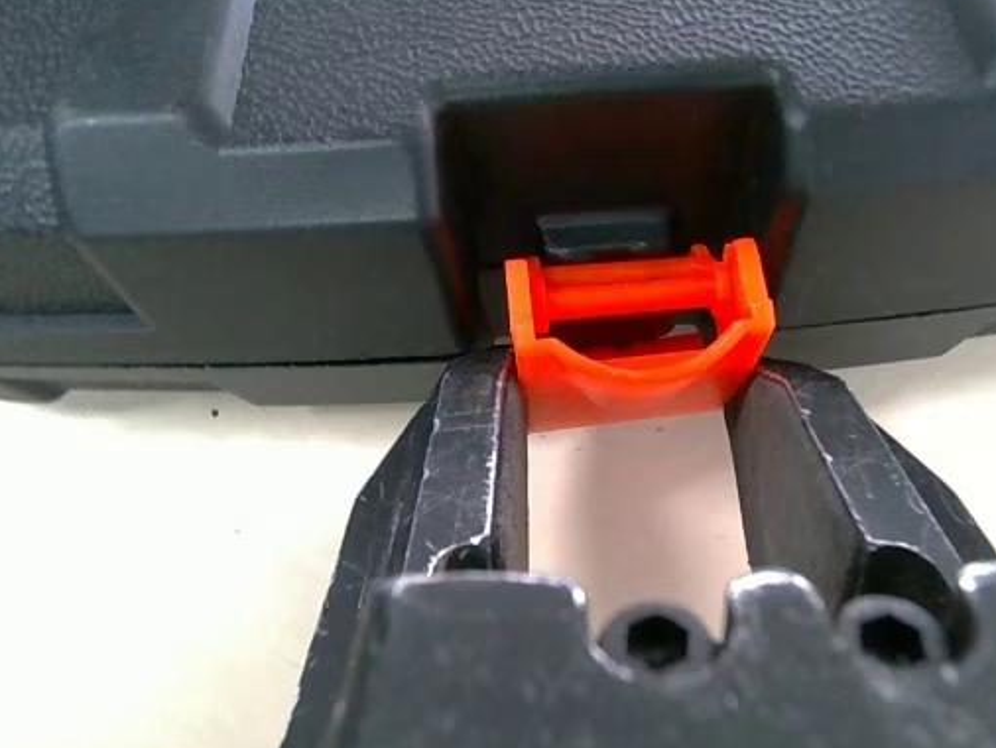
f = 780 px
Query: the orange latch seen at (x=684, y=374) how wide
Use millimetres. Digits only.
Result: 28
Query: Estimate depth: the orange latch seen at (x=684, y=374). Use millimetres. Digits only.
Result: 89
